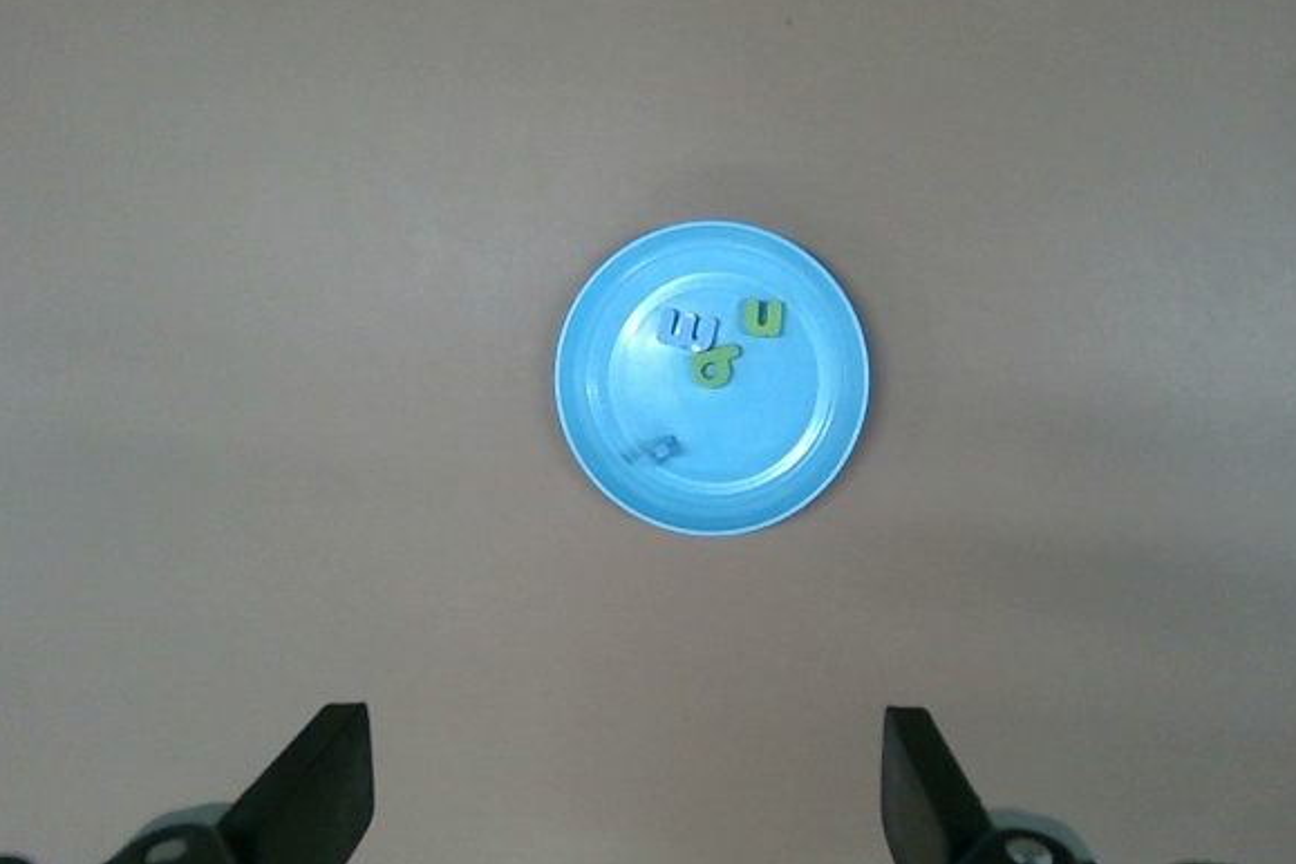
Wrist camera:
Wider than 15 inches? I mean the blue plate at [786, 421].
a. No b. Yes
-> a
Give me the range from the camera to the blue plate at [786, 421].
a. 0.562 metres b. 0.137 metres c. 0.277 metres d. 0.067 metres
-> a
